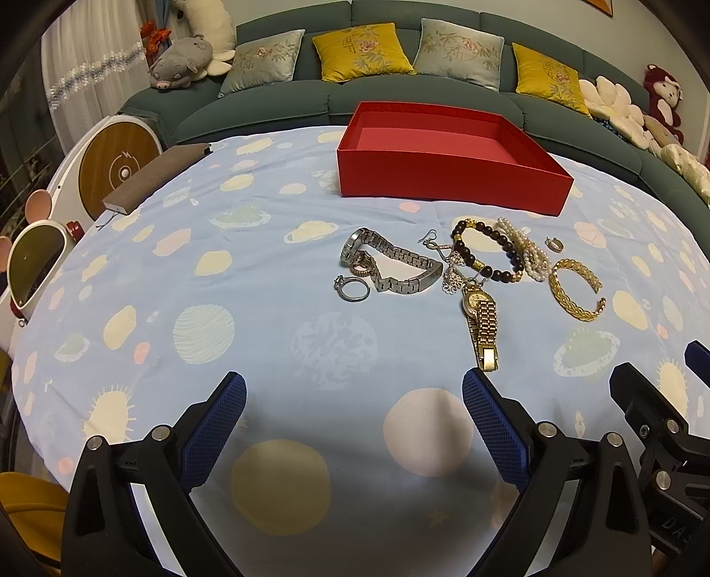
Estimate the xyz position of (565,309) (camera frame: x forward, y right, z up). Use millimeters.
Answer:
(162, 155, -8)

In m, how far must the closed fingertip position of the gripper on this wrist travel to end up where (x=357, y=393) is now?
0.018

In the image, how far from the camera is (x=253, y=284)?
0.628 ft

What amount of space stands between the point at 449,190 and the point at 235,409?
24.4 centimetres

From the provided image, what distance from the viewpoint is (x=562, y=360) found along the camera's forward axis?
138 millimetres

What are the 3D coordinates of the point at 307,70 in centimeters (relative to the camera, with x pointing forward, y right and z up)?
(100.3, -24.2, 113.2)

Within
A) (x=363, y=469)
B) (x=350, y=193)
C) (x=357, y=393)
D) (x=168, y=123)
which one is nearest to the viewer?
(x=363, y=469)

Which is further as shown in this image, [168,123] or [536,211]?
[168,123]

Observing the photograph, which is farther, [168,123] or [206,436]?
[168,123]

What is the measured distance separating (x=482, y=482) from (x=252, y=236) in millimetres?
247

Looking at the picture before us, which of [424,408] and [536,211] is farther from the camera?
[536,211]

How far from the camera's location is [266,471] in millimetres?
113

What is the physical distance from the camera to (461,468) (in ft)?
0.360

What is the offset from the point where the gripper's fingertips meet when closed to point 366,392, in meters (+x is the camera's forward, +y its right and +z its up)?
(0.009, 0.005, -0.015)

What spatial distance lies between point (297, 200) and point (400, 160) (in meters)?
0.109

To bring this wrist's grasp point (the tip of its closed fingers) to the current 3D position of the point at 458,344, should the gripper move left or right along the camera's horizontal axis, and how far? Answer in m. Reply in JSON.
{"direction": "right", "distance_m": 0.061}

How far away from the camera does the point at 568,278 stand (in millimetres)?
180

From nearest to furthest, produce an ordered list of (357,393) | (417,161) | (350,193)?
1. (357,393)
2. (417,161)
3. (350,193)

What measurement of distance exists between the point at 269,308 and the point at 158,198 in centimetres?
31.8

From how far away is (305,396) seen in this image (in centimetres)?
14.0

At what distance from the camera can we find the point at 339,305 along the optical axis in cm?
17.6

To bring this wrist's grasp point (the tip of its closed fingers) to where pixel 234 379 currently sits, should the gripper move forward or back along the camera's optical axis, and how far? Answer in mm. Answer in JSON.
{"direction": "back", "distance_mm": 28}

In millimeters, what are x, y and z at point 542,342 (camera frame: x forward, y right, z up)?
(148, 121, -29)

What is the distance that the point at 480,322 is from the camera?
0.502 feet

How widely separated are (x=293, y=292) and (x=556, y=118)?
116.1 cm

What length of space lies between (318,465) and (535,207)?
0.292 metres

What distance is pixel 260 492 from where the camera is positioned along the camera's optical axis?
10.6 centimetres
